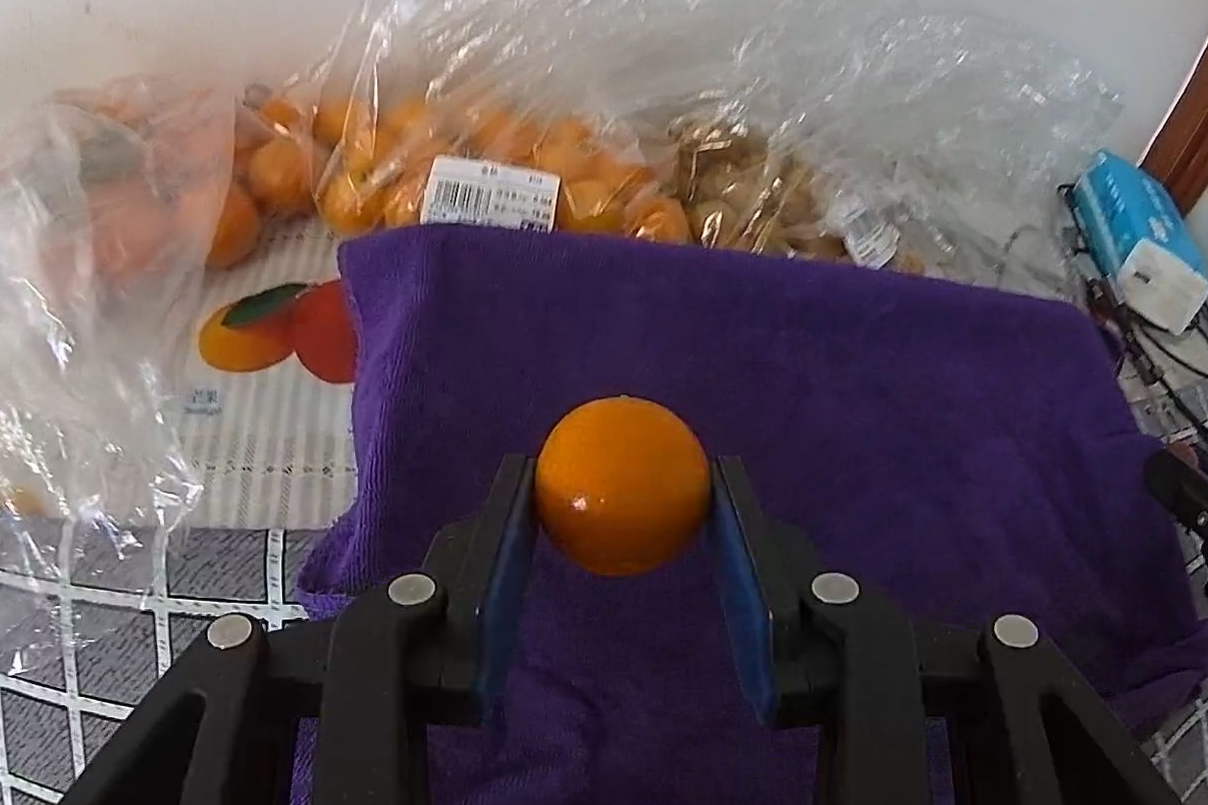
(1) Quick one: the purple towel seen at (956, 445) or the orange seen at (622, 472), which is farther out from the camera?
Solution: Between the orange seen at (622, 472) and the purple towel seen at (956, 445), the one lying at greater depth is the purple towel.
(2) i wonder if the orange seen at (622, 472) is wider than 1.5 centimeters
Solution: yep
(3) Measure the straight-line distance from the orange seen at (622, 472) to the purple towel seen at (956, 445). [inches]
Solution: The distance of the orange seen at (622, 472) from the purple towel seen at (956, 445) is about 7.9 inches.
